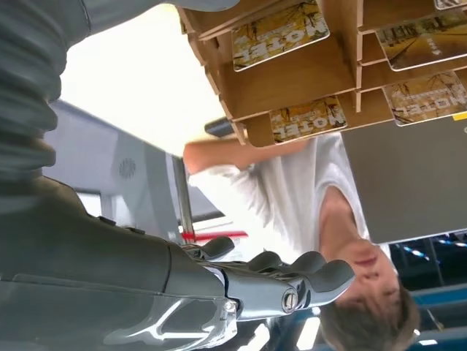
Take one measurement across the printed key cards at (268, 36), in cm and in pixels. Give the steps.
True size ~ 5.1 cm
Endpoints: (231, 51), (323, 16)
Size in the image = sqrt((323 - 231)**2 + (51 - 16)**2) = 98 px
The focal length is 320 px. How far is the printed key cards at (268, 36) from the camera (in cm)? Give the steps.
Depth = focal length * true size / size in the image = 320 * 5.1 / 98 = 16.7 cm
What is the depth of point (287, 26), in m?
0.167
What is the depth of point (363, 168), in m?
0.384
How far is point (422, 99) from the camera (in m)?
0.210
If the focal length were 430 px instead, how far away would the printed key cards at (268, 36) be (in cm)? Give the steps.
Depth = focal length * true size / size in the image = 430 * 5.1 / 98 = 22.4 cm
